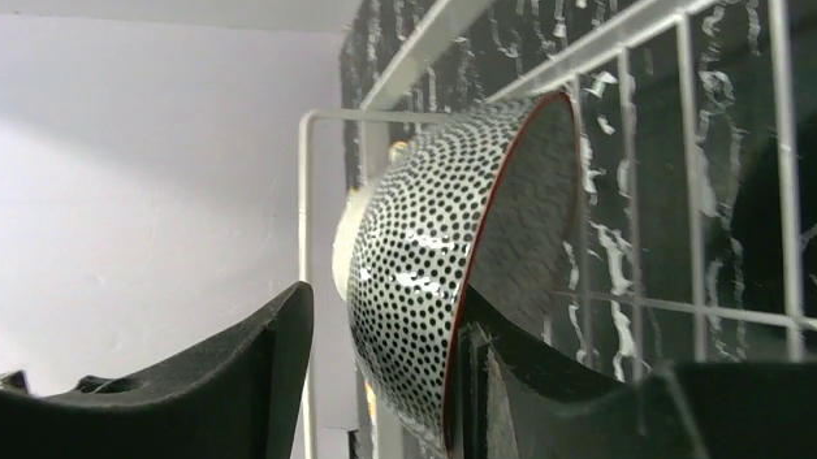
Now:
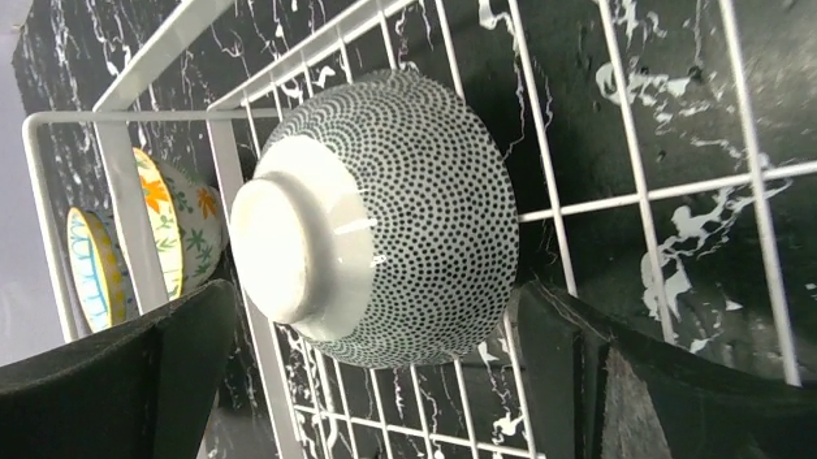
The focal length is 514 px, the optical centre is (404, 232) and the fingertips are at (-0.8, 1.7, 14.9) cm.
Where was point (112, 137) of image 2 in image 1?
[374, 132]
